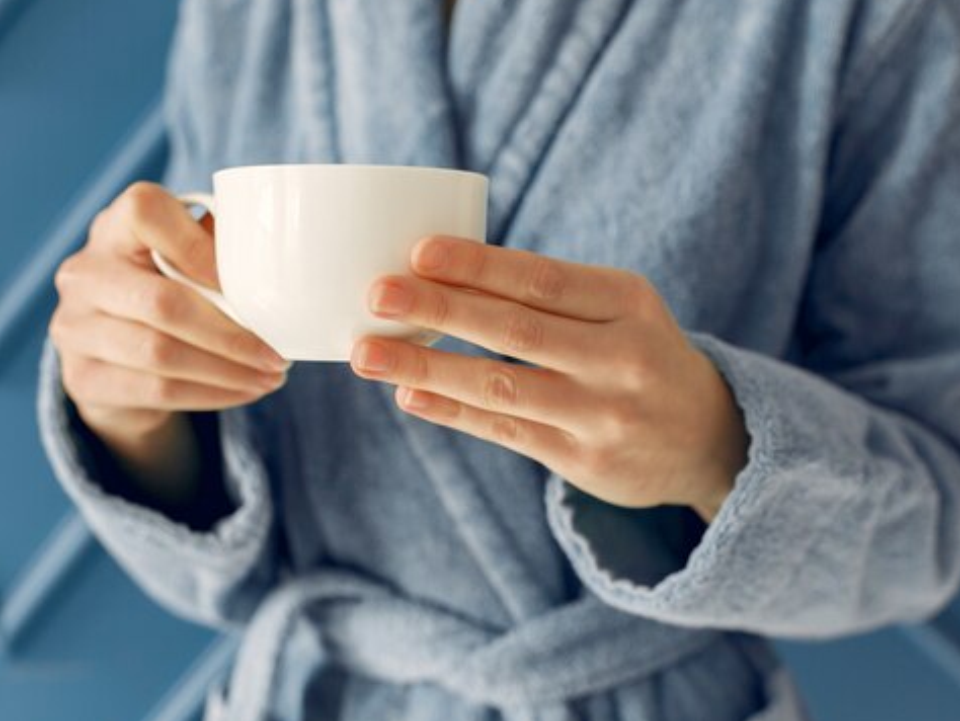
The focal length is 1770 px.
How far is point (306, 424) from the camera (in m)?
0.930
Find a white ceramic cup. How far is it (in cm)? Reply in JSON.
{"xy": [327, 246], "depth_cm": 68.2}
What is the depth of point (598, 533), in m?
0.827
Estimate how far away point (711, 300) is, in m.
0.887
